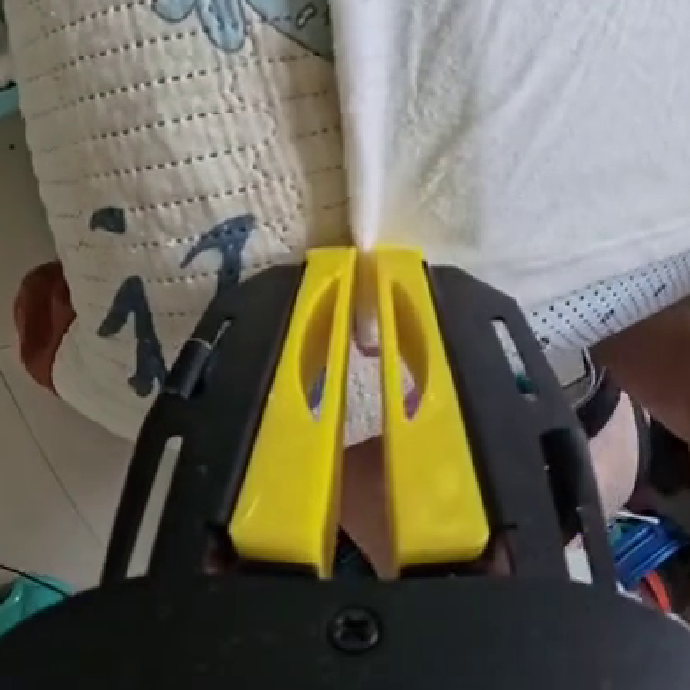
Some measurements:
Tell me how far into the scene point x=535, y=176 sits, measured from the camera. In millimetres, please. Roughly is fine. 192 millimeters
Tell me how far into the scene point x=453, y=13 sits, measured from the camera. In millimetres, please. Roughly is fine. 148 millimeters
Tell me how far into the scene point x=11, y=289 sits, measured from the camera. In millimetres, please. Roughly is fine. 616 millimeters
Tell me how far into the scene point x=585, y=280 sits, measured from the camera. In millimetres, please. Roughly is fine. 226 millimeters
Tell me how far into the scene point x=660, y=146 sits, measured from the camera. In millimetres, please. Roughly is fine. 202 millimeters
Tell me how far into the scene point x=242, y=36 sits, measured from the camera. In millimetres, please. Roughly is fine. 140 millimeters
